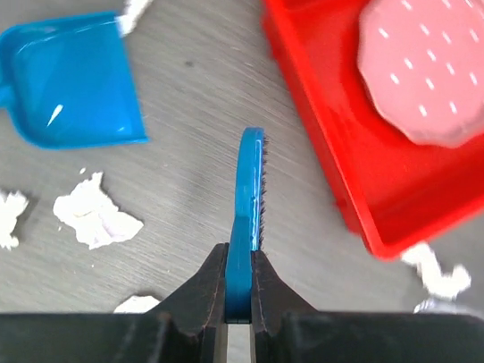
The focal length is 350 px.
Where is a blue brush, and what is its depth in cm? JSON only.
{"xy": [246, 242], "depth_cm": 12.7}
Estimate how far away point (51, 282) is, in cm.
35.1
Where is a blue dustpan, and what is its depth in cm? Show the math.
Pixel: (64, 88)
Edge pixels: (38, 22), (56, 149)
Size in pixels = sqrt((56 - 38)^2 + (149 - 22)^2) = 128 px
True size ≈ 11.5 cm
Depth = focal length * true size / size in pixels = 350 * 11.5 / 128 = 31.4 cm
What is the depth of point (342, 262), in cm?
40.9
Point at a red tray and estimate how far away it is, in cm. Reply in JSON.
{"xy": [400, 191], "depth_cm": 41.3}
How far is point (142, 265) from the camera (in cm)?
36.7
